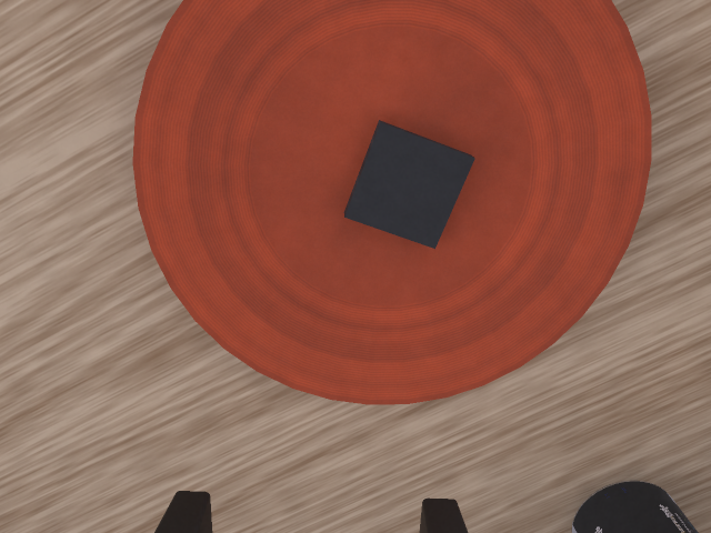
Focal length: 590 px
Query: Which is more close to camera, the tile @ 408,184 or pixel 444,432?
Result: The tile @ 408,184.
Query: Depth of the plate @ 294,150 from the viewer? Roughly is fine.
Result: Approx. 29 centimetres.
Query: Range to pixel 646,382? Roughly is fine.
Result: Approx. 35 centimetres.
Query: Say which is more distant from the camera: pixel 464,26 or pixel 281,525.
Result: Pixel 281,525.
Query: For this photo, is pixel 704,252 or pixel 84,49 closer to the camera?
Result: Pixel 84,49.
